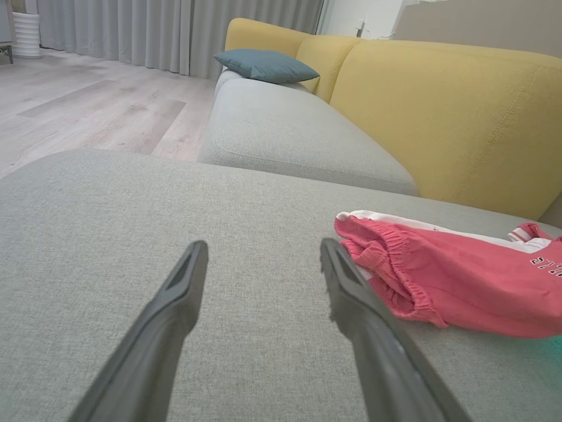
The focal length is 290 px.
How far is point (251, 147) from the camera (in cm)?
65.5
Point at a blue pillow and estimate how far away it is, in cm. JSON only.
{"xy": [266, 64], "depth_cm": 159.5}
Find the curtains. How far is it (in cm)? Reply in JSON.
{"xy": [169, 29], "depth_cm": 315.4}
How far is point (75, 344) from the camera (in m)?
0.183
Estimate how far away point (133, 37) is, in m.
3.166
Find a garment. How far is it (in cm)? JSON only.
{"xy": [473, 293], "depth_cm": 23.1}
